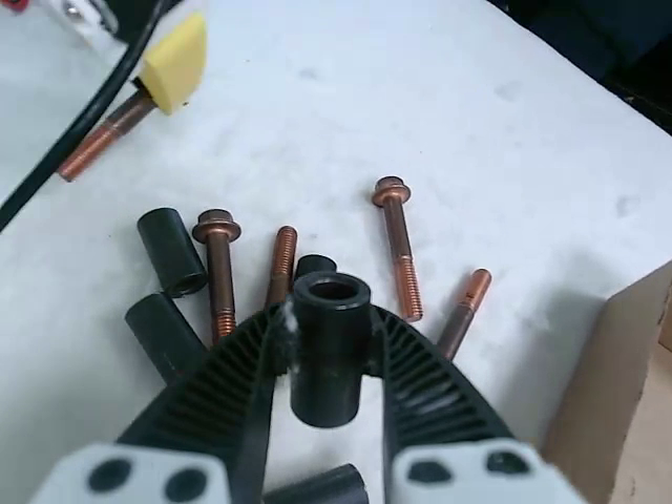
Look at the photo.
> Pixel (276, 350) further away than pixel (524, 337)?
no
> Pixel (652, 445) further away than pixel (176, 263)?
yes
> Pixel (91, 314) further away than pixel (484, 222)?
no
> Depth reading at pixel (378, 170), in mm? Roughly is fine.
266 millimetres
